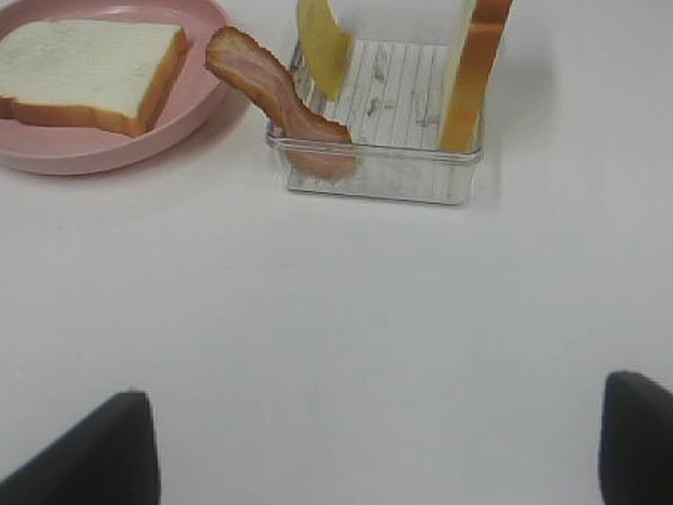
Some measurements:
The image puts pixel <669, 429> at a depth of 9.6 cm.
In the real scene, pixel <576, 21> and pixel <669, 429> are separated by 56.1 cm, point to point.
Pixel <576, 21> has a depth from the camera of 59.4 cm.
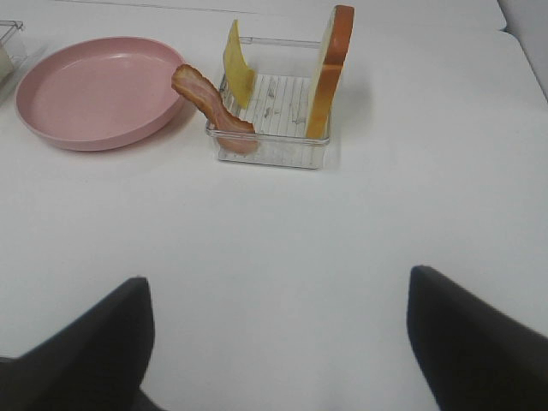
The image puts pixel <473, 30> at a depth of 66.2 cm.
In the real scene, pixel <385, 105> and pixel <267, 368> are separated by 35.7 cm, point to point.
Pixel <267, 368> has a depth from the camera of 34.2 cm.
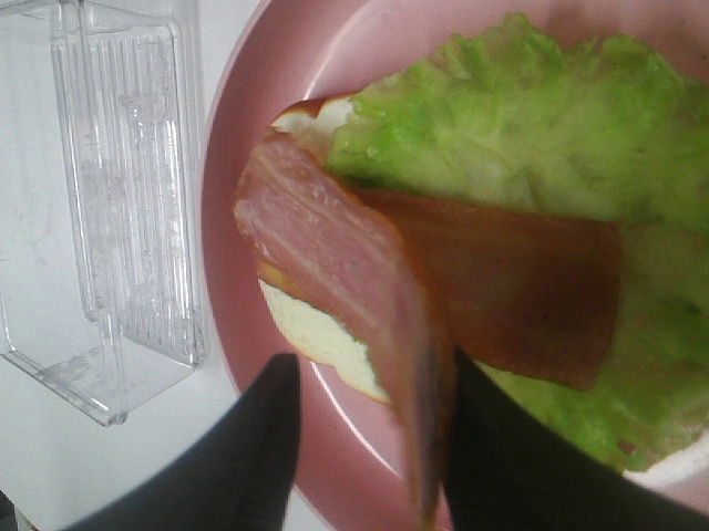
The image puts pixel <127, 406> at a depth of 25.7 cm.
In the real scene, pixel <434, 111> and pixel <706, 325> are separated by 8.0 cm, point to point.
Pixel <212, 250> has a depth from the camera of 21.3 cm.
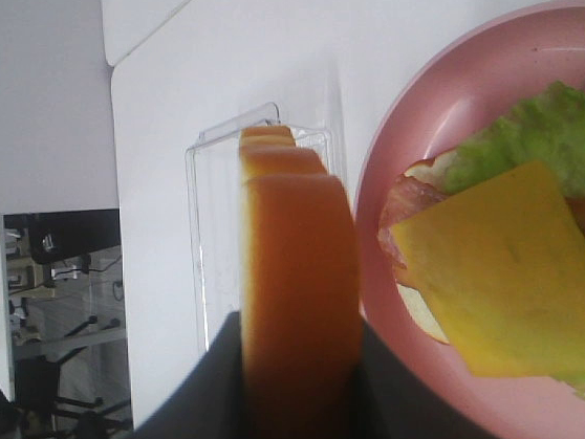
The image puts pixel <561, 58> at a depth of 22.3 cm.
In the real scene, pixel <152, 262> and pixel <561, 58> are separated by 52.3 cm, point to point.
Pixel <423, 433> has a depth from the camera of 7.1 cm.
